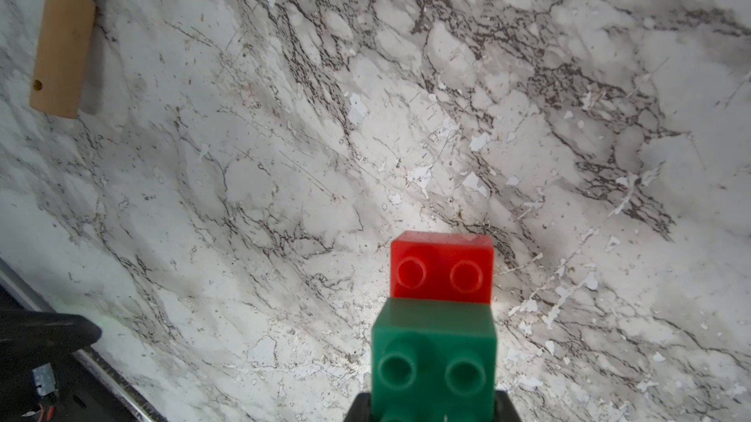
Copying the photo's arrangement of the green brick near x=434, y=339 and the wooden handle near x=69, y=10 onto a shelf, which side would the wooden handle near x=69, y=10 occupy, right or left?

Left.

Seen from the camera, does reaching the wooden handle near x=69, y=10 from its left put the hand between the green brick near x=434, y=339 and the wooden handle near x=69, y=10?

No.

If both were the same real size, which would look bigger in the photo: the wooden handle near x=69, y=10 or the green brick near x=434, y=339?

The green brick.

